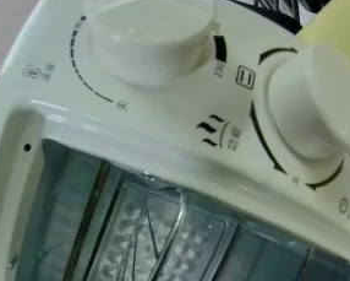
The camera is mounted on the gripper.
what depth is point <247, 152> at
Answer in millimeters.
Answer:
Somewhere near 63 mm.
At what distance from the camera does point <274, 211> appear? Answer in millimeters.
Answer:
Its depth is about 67 mm.
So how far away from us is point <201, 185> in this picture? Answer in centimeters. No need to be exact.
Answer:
Its depth is about 8 cm.
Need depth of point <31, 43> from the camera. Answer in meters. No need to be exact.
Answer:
0.06 m, roughly.
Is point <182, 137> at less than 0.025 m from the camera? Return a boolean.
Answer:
false
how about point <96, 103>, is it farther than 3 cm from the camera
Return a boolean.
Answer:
true
